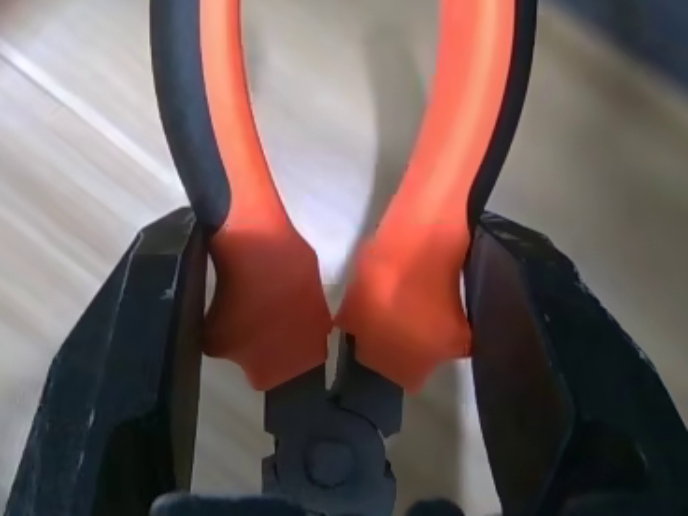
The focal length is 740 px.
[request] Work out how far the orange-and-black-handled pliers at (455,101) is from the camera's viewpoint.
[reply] Somewhere near 11.4 cm.
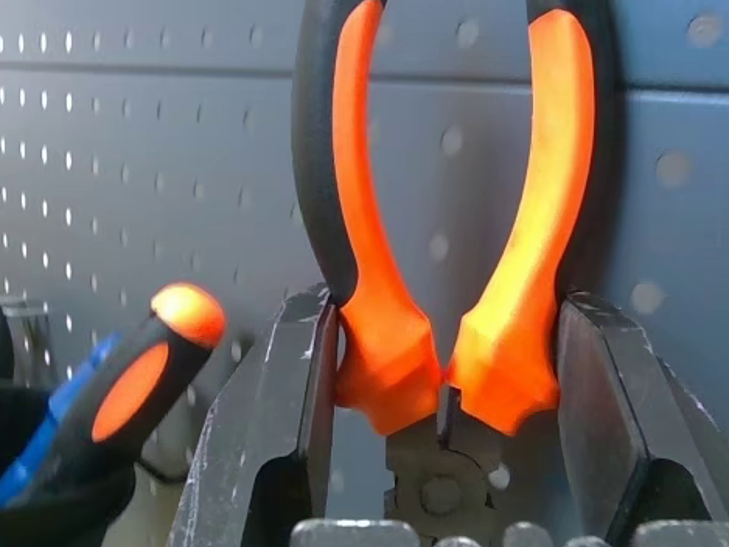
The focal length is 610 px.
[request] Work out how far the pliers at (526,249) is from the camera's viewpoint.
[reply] Somewhere near 12.4 cm.
